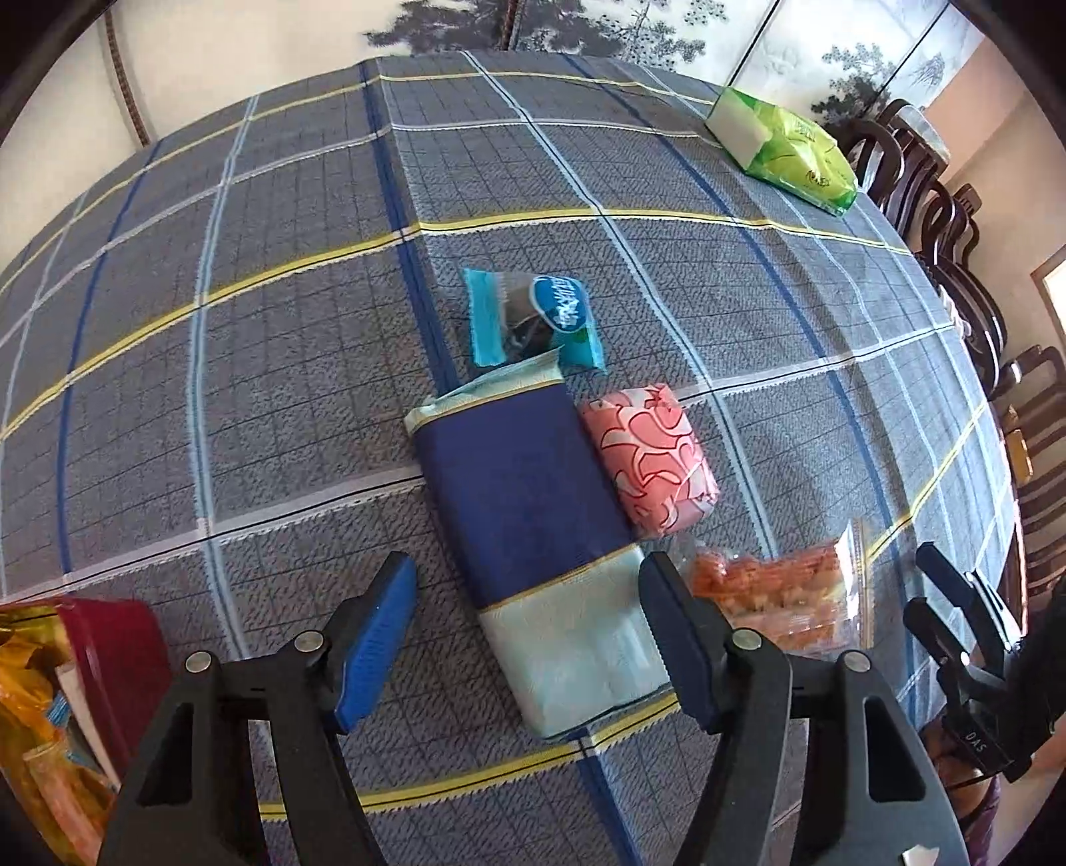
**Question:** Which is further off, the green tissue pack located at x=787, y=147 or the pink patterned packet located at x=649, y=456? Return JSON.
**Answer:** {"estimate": "green tissue pack"}

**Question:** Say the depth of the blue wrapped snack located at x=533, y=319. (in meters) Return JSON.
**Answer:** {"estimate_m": 0.136}

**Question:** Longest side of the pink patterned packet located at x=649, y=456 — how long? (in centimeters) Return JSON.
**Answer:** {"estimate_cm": 5.0}

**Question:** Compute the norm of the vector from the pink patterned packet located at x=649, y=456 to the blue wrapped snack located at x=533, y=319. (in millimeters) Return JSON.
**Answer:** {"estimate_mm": 60}

